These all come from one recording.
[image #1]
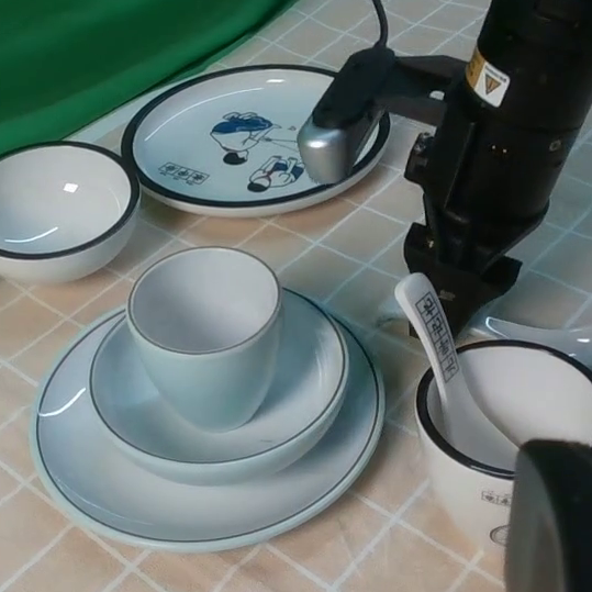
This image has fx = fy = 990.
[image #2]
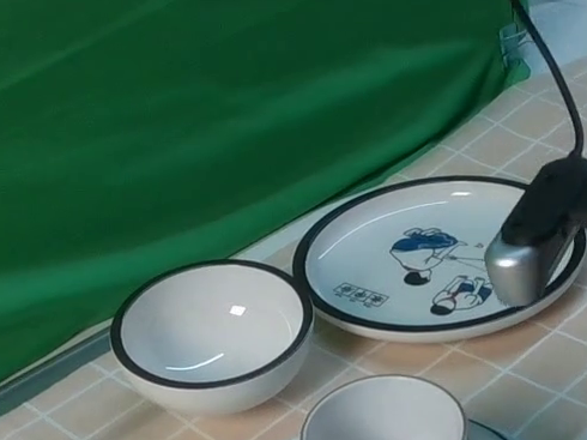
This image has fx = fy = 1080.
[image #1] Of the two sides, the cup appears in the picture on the left.
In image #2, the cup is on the right.
